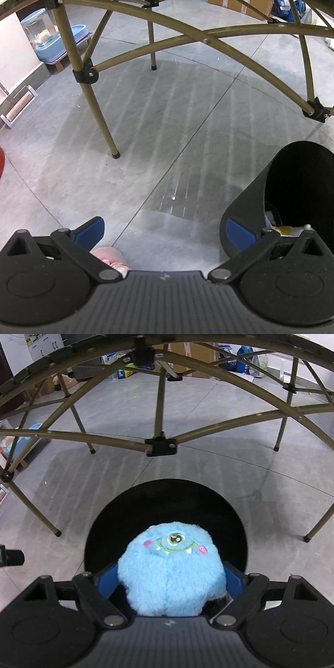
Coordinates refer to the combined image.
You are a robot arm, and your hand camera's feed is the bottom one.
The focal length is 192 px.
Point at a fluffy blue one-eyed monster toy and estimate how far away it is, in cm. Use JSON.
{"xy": [171, 568], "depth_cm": 11.8}
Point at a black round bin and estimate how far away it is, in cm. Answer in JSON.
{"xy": [168, 498], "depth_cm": 32.8}
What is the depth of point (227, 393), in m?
1.05
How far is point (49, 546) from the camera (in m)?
0.57
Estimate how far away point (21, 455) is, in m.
0.29
